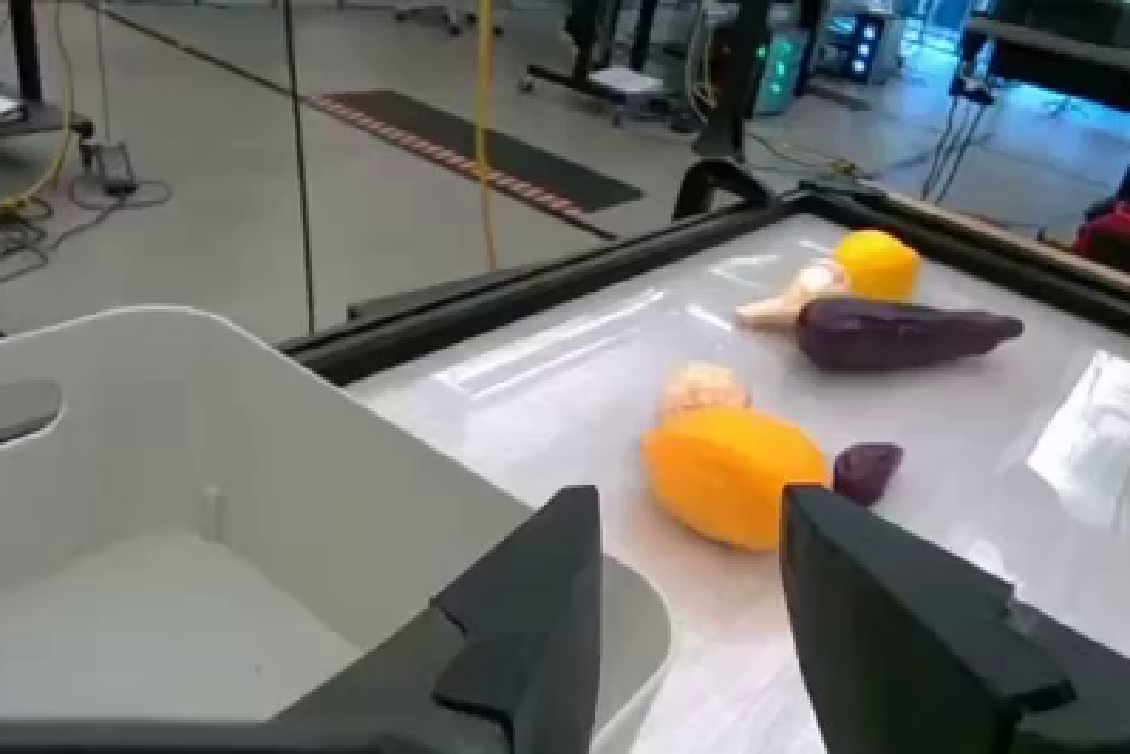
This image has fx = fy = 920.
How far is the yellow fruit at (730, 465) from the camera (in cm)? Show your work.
Real size ~ 5.3 cm
Edge pixels: (685, 524), (769, 417)
Size in pixels = sqrt((769 - 685)**2 + (524 - 417)**2) = 136 px
Distance from the camera = focal length * real size / size in pixels = 920 * 5.3 / 136 = 35.9 cm
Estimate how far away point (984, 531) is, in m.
0.409
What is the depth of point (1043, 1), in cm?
123.9
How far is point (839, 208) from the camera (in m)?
0.774
